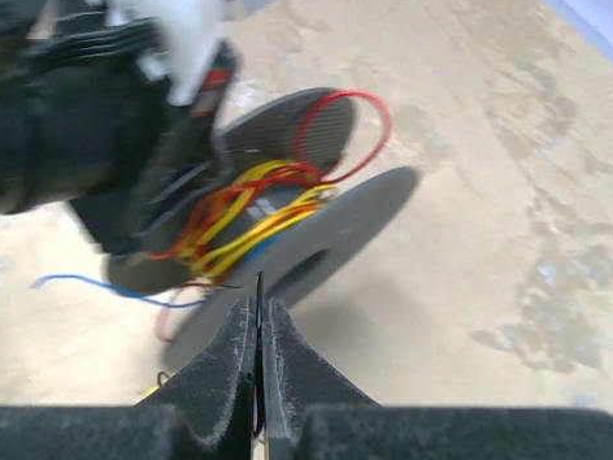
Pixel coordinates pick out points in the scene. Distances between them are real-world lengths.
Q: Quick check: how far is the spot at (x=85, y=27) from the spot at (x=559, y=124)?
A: Somewhere around 52.1 centimeters.
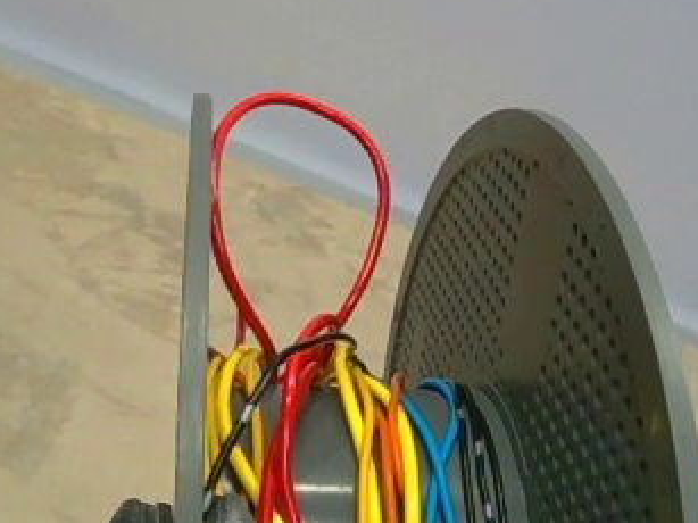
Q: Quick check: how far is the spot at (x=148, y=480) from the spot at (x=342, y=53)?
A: Somewhere around 33.3 centimeters.
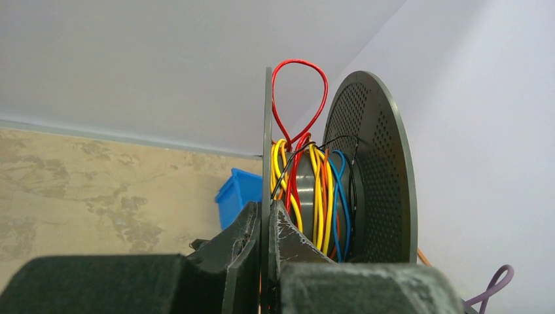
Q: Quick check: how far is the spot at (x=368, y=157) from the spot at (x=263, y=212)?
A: Somewhere around 7.5 centimeters.
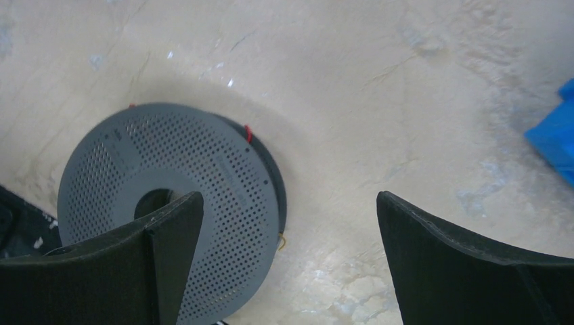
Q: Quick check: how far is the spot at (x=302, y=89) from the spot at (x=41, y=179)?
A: Somewhere around 31.1 centimeters.
